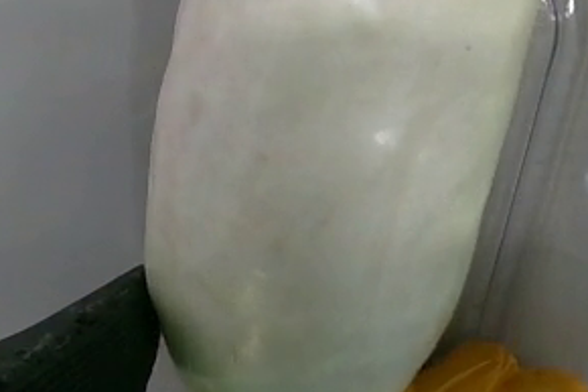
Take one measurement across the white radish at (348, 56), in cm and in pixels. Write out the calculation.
Actual size ≈ 5.4 cm
Opposite edges: (179, 12), (514, 101)
Size in the image = √((514 − 179)² + (101 − 12)²) = 347 px
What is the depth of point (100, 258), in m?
0.185
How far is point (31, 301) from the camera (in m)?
0.190
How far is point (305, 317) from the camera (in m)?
0.124
